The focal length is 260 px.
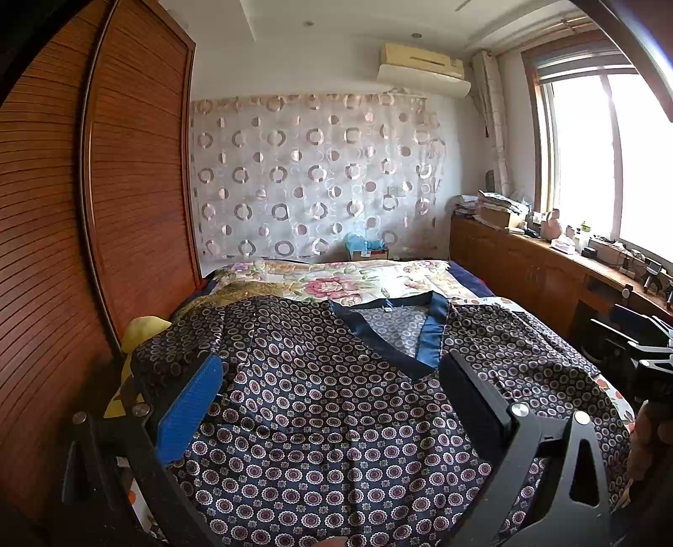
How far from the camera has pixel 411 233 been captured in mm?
2143

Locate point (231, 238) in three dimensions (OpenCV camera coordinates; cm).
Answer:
(-82.8, -36.4, 202.2)

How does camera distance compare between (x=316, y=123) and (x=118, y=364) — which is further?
(x=316, y=123)

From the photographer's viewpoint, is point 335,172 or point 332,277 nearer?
point 332,277

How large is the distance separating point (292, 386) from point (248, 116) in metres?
2.09

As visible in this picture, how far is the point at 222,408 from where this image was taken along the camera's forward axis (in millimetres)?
215

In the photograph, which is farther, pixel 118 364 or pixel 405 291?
pixel 405 291

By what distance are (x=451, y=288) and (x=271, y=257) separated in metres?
1.47

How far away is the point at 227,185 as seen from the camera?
186.3 cm

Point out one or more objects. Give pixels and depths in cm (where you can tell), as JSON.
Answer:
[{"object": "floral cream bedspread", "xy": [337, 282], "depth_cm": 127.6}, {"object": "yellow cushion", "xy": [143, 333], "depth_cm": 44.6}, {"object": "plain blue V-neck band", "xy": [429, 337]}]

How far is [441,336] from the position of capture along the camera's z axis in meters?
0.39

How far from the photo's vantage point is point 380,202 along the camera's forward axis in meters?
2.03

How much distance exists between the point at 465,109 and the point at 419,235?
4.376 feet

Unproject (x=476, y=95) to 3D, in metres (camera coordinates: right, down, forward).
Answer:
(1.344, -1.722, 1.632)

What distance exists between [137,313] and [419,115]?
91.41 inches

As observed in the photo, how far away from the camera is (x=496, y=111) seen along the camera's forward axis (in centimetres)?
148.9

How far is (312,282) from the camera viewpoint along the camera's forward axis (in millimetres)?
1276

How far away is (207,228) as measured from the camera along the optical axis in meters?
1.97
